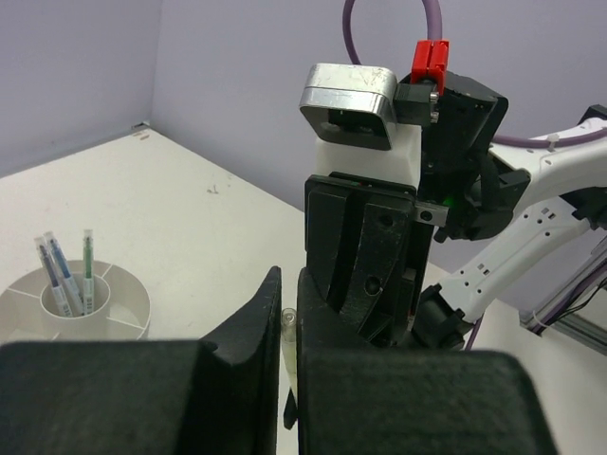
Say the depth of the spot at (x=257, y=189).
86.3 centimetres

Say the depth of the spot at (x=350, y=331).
8.7 centimetres

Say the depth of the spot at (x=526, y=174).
30.8 centimetres

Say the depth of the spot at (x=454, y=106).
22.7 centimetres

